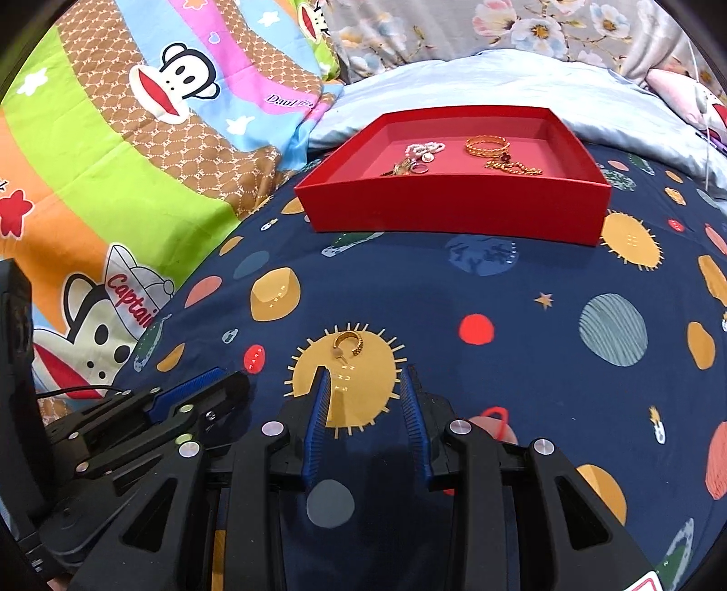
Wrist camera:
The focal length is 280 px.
Determine whether the spot at pixel (189, 366) is located at a distance greater than 30 centimetres from the camera.

nope

I'd like to know how much farther the spot at pixel (586, 158) is than the spot at pixel (570, 438) from where the camera is. (Unit: centimetres) Reply in plain English.

5.3 centimetres, approximately.

Straight-line distance, the spot at pixel (586, 158) to the spot at pixel (408, 103), in centimetres? Reply in plain English.

I'd say 36.0 centimetres.

What's the distance to the spot at pixel (408, 103) from the camera position, in centimetres? Reply in plain English.

39.5 centimetres.

How far is the spot at pixel (376, 236) from me, looking through this camera, in centimetres? Reply in plain English.

22.0 centimetres or so.

